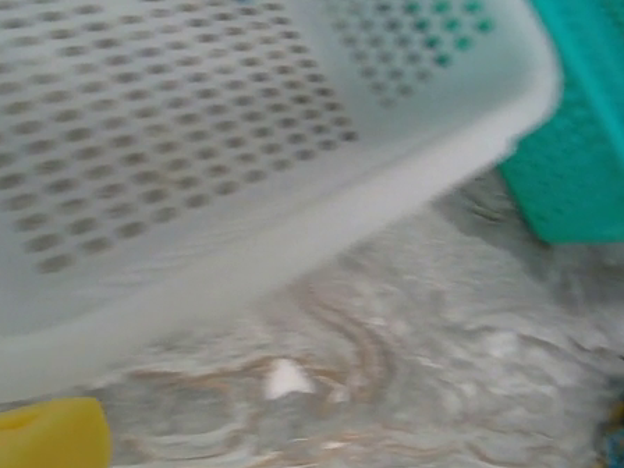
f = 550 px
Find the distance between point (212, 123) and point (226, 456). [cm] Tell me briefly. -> I'd say 15.2 cm.
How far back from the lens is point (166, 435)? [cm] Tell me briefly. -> 23.0 cm or so.
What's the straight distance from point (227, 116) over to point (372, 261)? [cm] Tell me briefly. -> Estimated: 10.5 cm.
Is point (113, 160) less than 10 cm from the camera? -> no
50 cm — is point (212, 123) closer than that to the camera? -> yes
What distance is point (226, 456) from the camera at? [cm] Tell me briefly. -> Somewhere near 23.6 cm.
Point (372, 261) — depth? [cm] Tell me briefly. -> 29.2 cm, roughly.
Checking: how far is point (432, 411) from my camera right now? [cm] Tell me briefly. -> The camera is 27.8 cm from point (432, 411).
